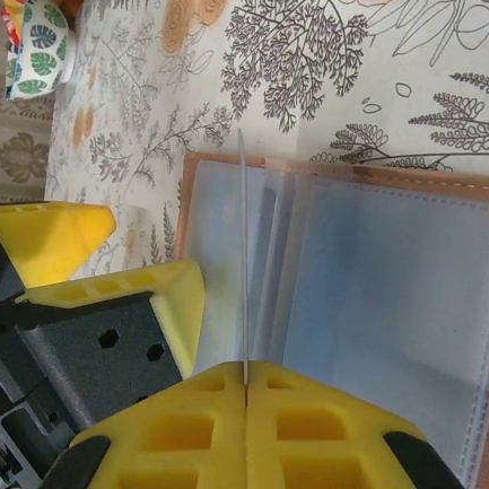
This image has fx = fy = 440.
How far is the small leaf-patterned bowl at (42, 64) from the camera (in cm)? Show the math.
True size ≈ 9.1 cm
Opposite edges: (31, 97), (53, 5)
Size in the image = √((53 - 31)² + (97 - 5)²) = 95 px
Distance from the camera = focal length × true size / size in the image = 440 × 9.1 / 95 = 42.1 cm
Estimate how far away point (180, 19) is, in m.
0.234
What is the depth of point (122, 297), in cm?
13.4
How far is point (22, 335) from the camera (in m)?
0.116
